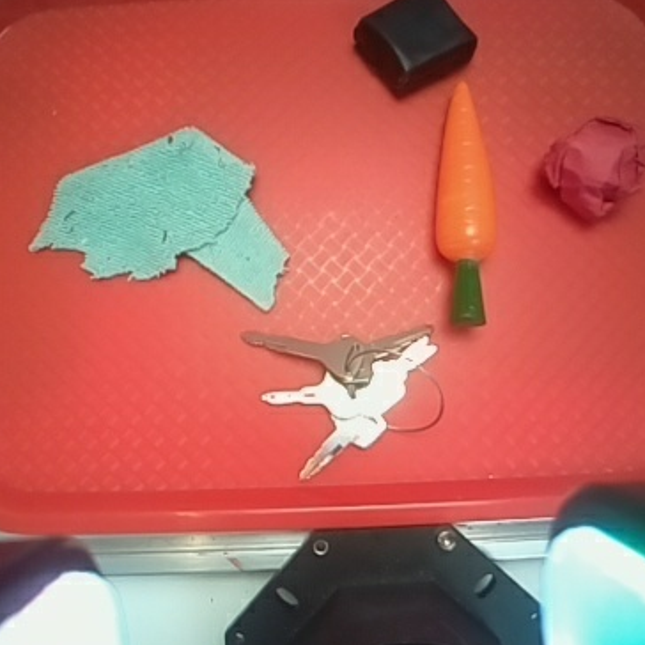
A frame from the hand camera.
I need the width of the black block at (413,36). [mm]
49 mm
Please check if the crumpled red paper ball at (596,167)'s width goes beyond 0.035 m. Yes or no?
yes
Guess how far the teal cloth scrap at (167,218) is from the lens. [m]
0.286 m
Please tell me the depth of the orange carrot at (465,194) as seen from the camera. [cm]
27.4 cm
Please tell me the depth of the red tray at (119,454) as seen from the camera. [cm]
28.4 cm
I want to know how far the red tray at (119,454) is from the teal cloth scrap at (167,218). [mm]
118 mm
